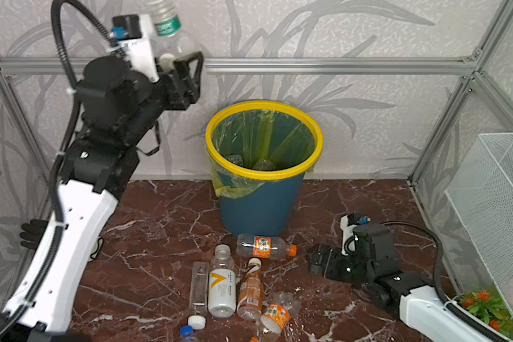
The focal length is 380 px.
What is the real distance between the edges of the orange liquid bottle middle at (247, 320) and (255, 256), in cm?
17.2
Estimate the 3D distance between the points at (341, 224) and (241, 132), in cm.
37.8
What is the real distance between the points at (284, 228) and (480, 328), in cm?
64.1
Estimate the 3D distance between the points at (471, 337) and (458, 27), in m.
0.774
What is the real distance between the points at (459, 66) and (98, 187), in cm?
96.0
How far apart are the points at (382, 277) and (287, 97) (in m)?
0.615
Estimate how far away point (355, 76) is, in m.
1.022
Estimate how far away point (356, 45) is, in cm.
96.5
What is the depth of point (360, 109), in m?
1.102
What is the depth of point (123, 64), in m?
0.482
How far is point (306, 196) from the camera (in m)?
1.204
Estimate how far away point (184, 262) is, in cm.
103.5
